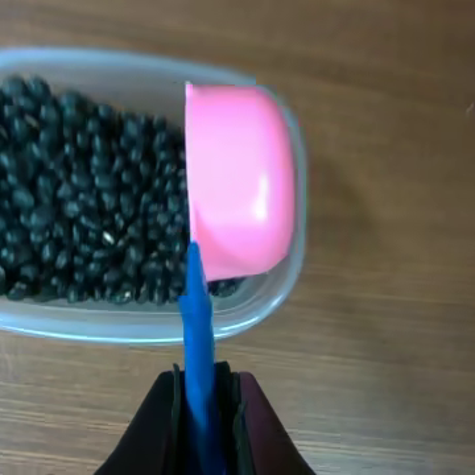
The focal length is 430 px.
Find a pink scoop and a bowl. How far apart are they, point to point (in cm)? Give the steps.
Pink scoop: pixel (242, 199), depth ≈ 12.8 cm
Bowl: pixel (129, 79), depth ≈ 19.1 cm
Offset in the image plane ≈ 7.4 cm
Depth offset = 19.1 - 12.8 = 6.3 cm
Distance = sqrt(offset in the image plane^2 + depth offset^2) = sqrt(7.4^2 + 6.3^2) = 9.7 cm
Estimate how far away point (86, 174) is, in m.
0.198
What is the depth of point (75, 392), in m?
0.234
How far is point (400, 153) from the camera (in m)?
0.279
